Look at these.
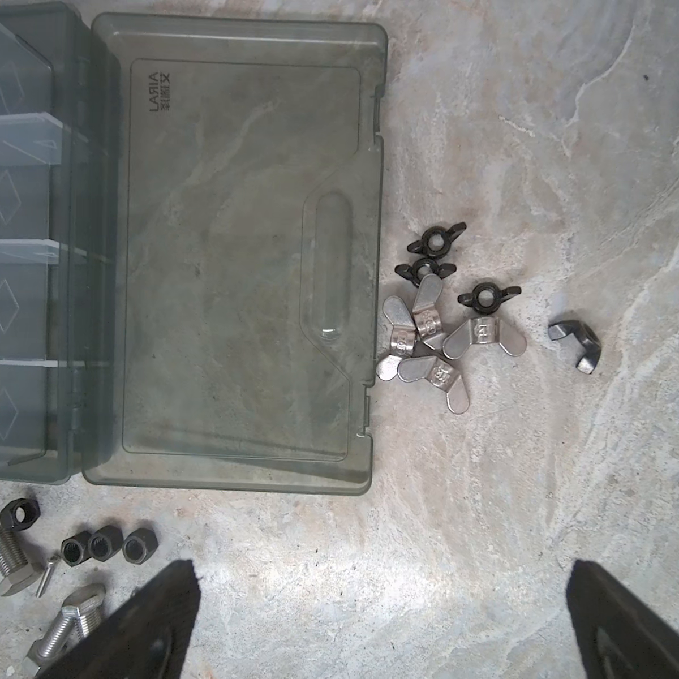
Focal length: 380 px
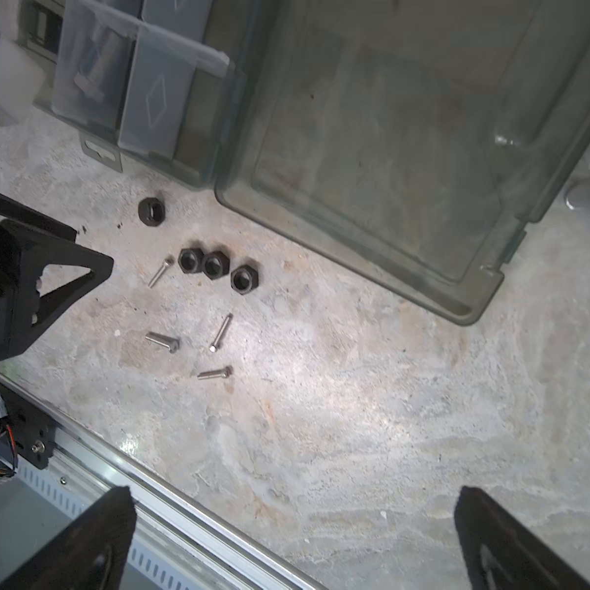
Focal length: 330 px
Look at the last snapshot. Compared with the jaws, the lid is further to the right in the image.
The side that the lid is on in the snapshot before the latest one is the left.
